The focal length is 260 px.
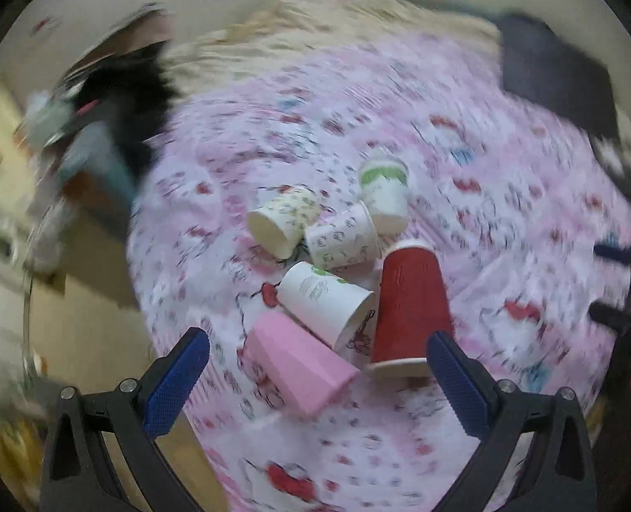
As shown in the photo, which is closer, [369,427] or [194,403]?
[369,427]

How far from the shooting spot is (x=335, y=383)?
0.608 ft

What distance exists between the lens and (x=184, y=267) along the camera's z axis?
321 millimetres

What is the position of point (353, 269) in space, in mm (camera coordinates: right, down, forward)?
(46, 16, 306)

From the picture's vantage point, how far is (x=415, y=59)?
1.884ft

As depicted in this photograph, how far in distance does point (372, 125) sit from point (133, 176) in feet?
1.536

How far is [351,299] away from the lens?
8.84 inches

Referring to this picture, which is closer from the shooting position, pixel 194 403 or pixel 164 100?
pixel 194 403

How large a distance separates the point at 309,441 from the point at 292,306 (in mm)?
145

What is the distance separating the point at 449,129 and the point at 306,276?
407 mm

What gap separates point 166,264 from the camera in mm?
325

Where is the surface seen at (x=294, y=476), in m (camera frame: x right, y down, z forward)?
(-0.022, 0.224, 0.187)

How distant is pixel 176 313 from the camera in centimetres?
29.6

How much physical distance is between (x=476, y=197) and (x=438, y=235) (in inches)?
4.34

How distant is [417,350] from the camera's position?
180 millimetres

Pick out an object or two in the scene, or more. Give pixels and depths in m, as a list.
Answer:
- green-rimmed cup (386, 186): 0.292 m
- pink faceted cup (301, 369): 0.197 m
- green logo (326, 301): 0.232 m
- large red ribbed cup (409, 311): 0.207 m

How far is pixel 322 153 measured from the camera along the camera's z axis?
423 mm

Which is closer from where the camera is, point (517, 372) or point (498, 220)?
point (517, 372)
